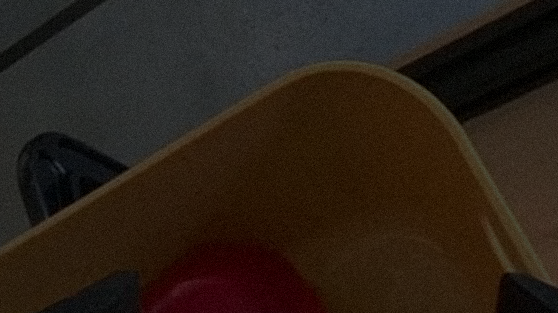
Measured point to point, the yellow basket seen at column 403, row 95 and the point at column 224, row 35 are 1430 mm apart.
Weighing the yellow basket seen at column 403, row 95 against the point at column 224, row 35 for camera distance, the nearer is the yellow basket seen at column 403, row 95.
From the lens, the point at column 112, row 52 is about 1710 mm away.
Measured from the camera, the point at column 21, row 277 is 202 mm away.
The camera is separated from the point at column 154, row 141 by 1509 mm.
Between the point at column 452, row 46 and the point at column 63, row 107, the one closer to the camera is the point at column 452, row 46.
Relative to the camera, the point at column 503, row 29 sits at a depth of 210 mm.
